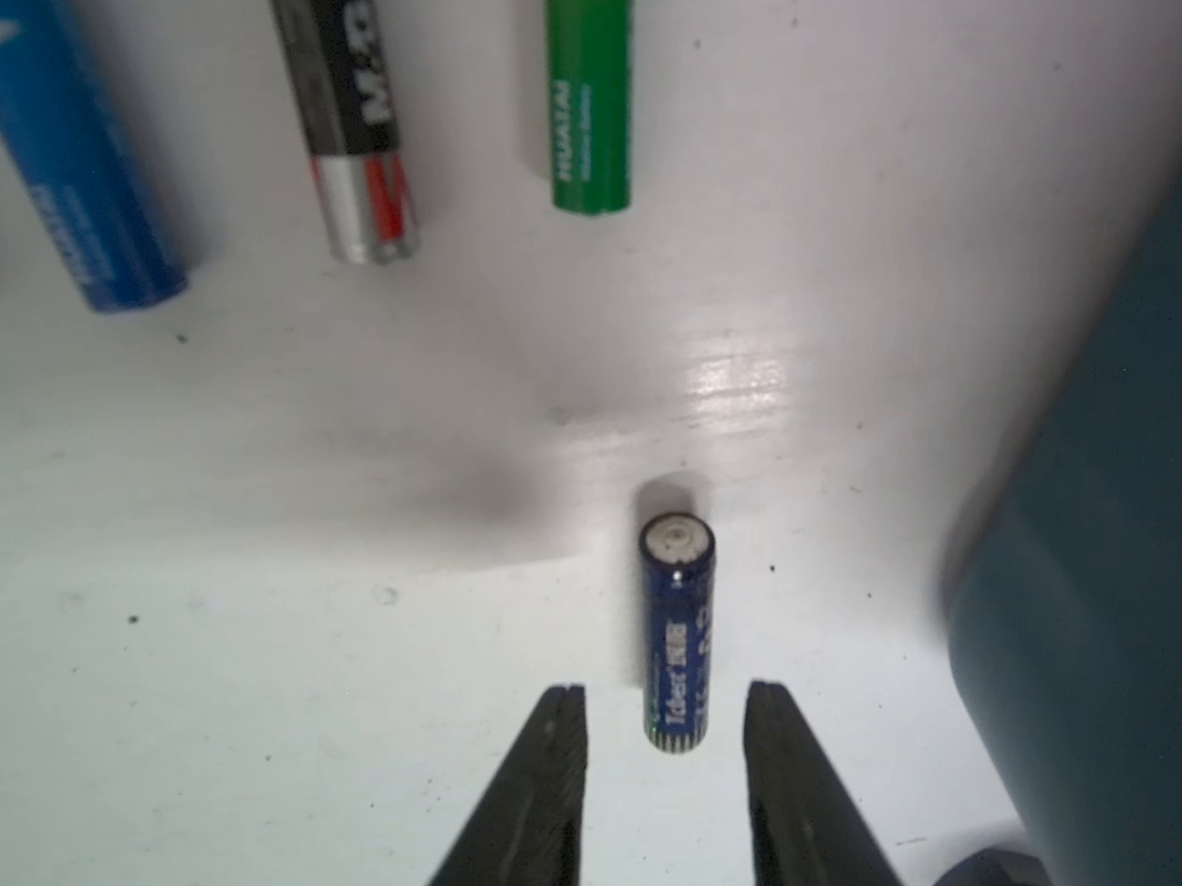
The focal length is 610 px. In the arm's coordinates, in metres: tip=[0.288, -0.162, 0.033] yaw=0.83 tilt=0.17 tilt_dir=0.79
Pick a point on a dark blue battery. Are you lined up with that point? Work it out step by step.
Dark blue battery: pixel (677, 633)
Spot straight below the gripper: (661, 637)
Gap right in the picture ≈ 0.003 m
Gap up in the picture ≈ 0.001 m
Picture right, in the arm's axes = (cos(yaw), sin(yaw)) = (cos(0.83), sin(0.83)) = (0.675, 0.738)
Picture up, in the arm's axes = (-sin(yaw), cos(yaw)) = (-0.738, 0.675)
Move = gap right × picture right + gap up × picture up = 0.003 × (0.675, 0.738) + 0.001 × (-0.738, 0.675) = (0.001, 0.003) m
Target = tip + move = (0.288, -0.162) + (0.001, 0.003) = (0.289, -0.159) m
Distance to move = √(0.001² + 0.003²) = 0.003 m
Lined up (within 0.02 m)? 0.003 < 0.02, so yes
